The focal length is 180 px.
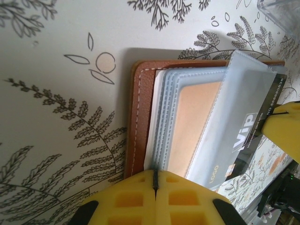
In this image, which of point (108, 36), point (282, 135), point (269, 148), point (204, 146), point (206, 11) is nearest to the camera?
point (108, 36)

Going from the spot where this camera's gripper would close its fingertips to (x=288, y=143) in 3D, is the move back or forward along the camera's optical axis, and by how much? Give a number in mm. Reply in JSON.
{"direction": "forward", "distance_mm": 33}

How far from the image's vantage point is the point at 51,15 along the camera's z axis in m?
0.049

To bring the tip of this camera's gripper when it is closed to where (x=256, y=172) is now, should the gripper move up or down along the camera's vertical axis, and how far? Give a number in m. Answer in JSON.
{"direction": "down", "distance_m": 0.051}

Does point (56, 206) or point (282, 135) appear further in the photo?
point (282, 135)

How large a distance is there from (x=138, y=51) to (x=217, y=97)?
0.049 m

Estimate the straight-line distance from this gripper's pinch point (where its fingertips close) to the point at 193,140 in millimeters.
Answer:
29

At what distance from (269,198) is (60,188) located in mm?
435

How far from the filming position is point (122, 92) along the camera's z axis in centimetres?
7.2

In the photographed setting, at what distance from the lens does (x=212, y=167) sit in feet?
0.406

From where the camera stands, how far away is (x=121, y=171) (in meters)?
0.087

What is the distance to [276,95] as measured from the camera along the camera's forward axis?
0.447ft

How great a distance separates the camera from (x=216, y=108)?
0.322 feet

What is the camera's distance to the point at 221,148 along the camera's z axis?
12.1cm

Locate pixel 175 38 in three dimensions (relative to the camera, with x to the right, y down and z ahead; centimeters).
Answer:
(1.0, -3.2, 7.9)

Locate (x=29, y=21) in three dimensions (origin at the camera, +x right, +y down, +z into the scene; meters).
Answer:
(-0.031, -0.024, 0.047)

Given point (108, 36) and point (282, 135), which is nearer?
point (108, 36)

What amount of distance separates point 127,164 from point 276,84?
117 millimetres

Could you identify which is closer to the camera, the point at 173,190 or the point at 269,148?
the point at 173,190

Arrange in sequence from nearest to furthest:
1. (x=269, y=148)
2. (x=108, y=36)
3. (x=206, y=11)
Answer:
(x=108, y=36)
(x=206, y=11)
(x=269, y=148)

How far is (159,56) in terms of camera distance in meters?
0.077

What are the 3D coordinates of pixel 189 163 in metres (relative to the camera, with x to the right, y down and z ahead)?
(0.022, 0.029, 0.105)

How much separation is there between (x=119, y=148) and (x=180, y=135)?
0.096 feet

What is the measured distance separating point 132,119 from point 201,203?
0.039 meters

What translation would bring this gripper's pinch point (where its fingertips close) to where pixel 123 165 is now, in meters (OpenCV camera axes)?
(-0.015, -0.009, -0.007)

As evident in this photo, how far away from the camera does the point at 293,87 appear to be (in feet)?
0.721
